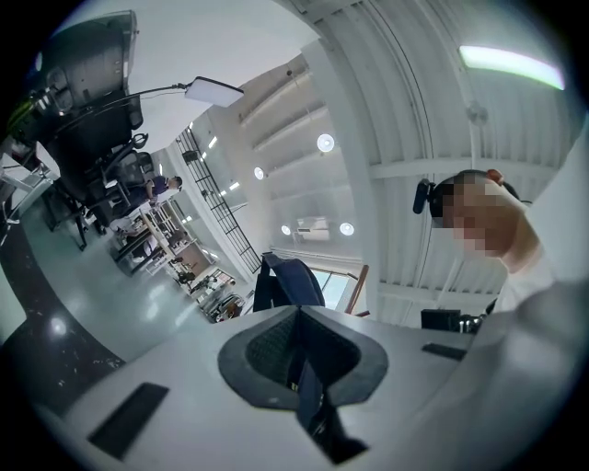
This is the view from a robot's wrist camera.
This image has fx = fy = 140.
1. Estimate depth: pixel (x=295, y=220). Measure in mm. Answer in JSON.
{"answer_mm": 6727}
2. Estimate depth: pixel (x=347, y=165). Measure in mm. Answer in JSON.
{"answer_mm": 1288}
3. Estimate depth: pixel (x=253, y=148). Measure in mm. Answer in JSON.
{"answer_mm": 6022}
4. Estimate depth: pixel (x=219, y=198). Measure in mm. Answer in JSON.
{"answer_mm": 5840}
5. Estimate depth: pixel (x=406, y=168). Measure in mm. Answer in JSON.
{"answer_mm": 1034}
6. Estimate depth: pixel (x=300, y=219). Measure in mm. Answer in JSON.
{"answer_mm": 6295}
